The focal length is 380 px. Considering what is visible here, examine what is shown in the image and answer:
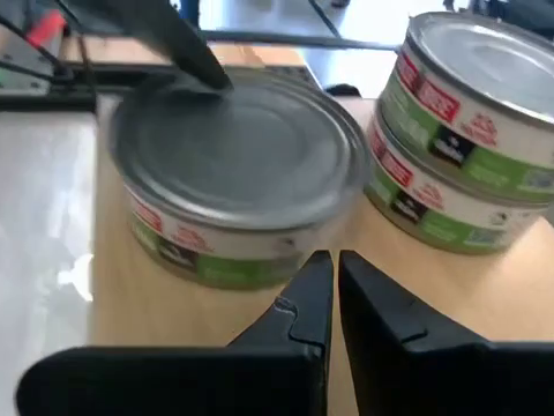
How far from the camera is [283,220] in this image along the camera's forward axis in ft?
0.34

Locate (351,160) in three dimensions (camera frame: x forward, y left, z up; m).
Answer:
(0.127, -0.025, 0.016)

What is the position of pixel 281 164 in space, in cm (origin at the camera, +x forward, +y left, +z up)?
(12.0, -0.2, 1.4)

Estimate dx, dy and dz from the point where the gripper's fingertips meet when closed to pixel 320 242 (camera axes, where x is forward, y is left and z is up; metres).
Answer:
(0.014, 0.005, 0.008)

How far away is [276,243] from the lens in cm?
10.8

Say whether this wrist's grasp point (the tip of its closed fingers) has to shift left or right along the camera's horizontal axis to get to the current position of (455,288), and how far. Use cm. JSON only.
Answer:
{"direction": "right", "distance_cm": 4.8}

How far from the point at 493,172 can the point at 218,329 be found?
99 mm

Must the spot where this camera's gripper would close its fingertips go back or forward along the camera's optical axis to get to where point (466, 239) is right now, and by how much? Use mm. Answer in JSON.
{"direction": "forward", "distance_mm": 31}

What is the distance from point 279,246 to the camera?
0.11m

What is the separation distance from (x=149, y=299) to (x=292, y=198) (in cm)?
5.6

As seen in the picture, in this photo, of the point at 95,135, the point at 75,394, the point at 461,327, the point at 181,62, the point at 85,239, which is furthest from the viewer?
the point at 95,135

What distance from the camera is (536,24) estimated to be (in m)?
2.25

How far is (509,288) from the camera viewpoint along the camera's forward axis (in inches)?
5.56

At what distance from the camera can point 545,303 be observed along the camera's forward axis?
0.14m

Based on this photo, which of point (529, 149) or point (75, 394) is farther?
point (529, 149)

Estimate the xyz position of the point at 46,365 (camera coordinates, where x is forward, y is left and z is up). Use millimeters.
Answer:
(37, 21, -15)

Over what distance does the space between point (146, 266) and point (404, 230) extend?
0.321 feet

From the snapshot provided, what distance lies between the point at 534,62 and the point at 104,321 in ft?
0.57

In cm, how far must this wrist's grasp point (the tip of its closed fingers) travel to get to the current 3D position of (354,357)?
2.7

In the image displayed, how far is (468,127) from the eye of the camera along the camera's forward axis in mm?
112

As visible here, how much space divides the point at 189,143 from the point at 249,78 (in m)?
0.04

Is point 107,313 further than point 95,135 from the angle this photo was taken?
No

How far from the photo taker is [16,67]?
0.40 m

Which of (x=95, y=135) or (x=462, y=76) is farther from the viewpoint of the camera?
(x=95, y=135)

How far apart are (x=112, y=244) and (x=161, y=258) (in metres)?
0.02

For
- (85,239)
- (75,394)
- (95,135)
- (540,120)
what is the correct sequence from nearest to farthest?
1. (75,394)
2. (540,120)
3. (85,239)
4. (95,135)

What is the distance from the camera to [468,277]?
0.14 m
